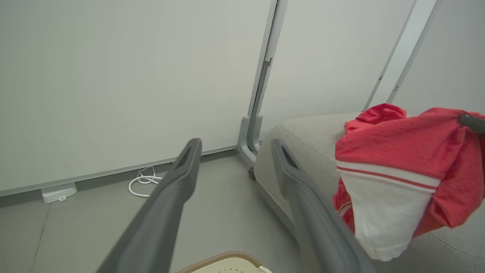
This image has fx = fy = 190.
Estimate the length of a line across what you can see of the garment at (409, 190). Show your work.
Real size ≈ 14.5 cm
Edge pixels: (407, 246), (412, 117)
Size in pixels = √((412 − 407)² + (246 − 117)²) = 129 px
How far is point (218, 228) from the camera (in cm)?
60.6
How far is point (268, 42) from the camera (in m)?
0.74
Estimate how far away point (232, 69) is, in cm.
70.8
